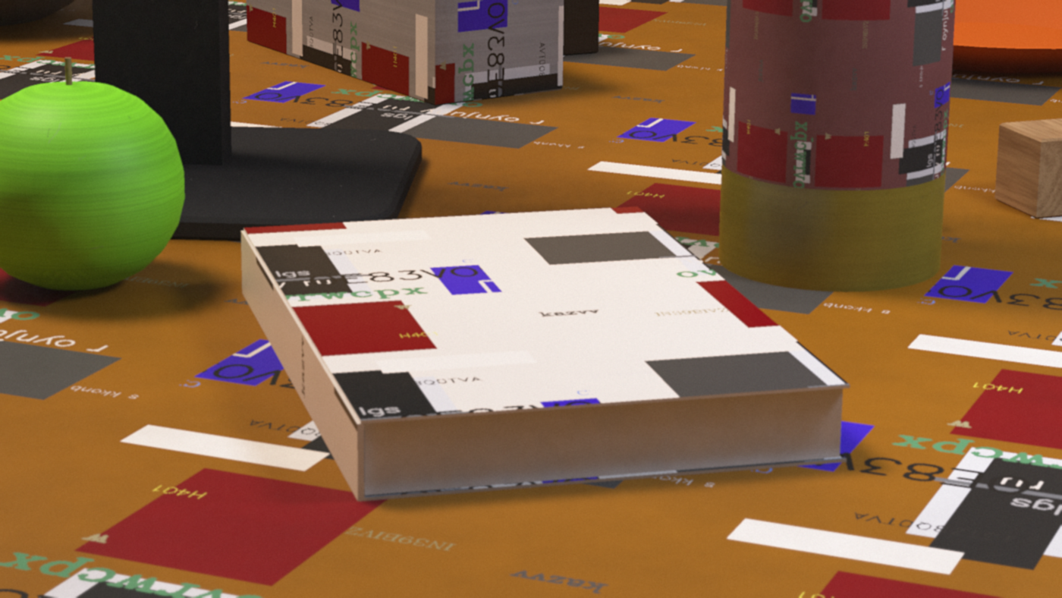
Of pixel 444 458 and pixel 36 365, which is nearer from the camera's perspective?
pixel 444 458

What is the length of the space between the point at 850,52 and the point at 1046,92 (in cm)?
41.5

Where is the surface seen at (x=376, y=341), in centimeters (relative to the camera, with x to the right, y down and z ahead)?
(-5.0, 1.4, 85.9)

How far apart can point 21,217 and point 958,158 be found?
468mm

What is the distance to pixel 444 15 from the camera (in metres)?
1.314

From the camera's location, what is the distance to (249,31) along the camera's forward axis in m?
1.477

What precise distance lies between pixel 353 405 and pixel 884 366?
217mm

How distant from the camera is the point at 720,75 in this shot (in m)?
1.407

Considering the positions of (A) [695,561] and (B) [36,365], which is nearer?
(A) [695,561]

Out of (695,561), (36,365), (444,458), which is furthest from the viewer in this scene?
(36,365)

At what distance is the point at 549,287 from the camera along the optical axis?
922 mm

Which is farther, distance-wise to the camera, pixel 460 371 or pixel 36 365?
pixel 36 365

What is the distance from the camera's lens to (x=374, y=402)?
79.9 centimetres

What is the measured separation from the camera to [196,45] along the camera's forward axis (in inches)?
44.93

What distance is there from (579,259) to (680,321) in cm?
8.3

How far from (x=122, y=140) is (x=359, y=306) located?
0.132 metres

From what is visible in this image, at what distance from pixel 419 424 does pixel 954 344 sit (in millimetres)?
245

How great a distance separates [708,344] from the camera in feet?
2.823

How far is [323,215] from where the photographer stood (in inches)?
42.28

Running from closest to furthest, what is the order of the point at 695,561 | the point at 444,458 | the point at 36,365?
the point at 695,561, the point at 444,458, the point at 36,365

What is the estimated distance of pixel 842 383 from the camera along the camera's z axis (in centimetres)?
82.2

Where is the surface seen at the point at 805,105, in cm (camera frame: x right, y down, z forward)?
(10.4, -7.3, 99.5)

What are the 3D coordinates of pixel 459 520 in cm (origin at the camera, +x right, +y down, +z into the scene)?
(-2.1, 6.5, 77.6)
